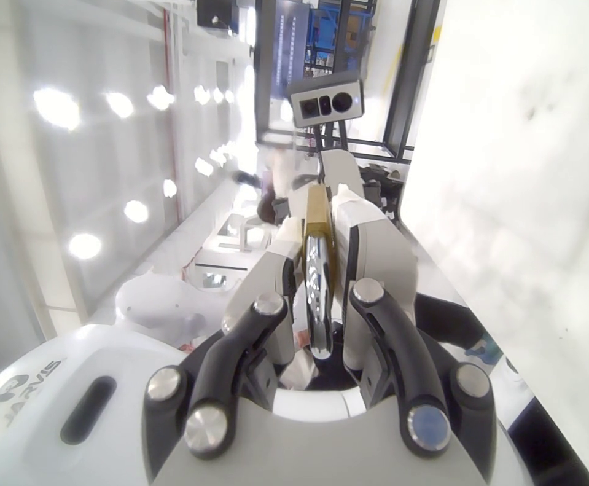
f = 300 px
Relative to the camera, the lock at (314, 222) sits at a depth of 0.4 feet.
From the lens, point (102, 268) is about 16.8 feet away.
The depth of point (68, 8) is 11.9 feet.
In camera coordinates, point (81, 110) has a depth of 13.7 feet.
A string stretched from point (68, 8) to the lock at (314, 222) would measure 17.9 feet.
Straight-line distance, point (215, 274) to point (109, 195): 7.2 feet.
